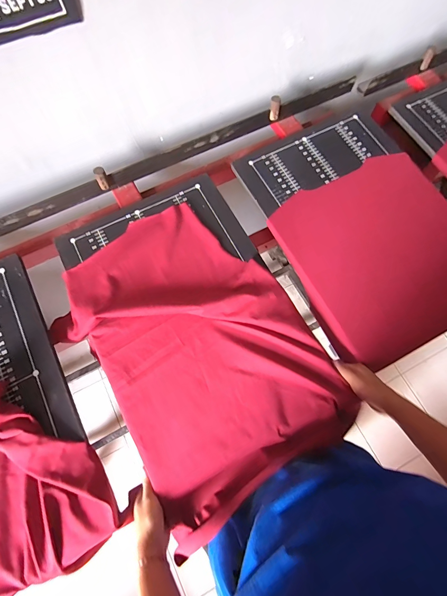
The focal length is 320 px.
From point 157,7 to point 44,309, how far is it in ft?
2.217

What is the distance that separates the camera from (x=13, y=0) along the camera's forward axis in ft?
1.603

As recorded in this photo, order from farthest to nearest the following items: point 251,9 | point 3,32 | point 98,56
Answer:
1. point 251,9
2. point 98,56
3. point 3,32

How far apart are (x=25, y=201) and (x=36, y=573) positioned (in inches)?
31.12

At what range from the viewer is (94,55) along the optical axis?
0.631m

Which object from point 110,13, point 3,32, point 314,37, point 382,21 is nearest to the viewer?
point 3,32

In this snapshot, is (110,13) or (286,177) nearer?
(110,13)

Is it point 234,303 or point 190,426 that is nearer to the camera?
point 190,426

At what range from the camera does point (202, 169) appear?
34.59 inches

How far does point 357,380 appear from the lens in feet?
2.023

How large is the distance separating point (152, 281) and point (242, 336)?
0.231 metres

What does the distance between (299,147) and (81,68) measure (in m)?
0.531

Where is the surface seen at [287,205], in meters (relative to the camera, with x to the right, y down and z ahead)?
(0.157, -0.228, 0.788)

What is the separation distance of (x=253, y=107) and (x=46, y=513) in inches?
41.96

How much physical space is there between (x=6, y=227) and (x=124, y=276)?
12.69 inches

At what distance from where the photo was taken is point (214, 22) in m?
0.702

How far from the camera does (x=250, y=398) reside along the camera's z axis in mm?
621

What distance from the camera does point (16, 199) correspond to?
0.813m

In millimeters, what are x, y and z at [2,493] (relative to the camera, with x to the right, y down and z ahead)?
(-392, 347, 567)

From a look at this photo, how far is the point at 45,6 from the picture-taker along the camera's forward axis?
0.513 meters

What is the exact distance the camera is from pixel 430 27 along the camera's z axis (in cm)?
103.9

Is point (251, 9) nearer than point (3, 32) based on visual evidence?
No

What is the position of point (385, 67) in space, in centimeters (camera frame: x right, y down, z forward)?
(57.5, -81.6, 112.8)
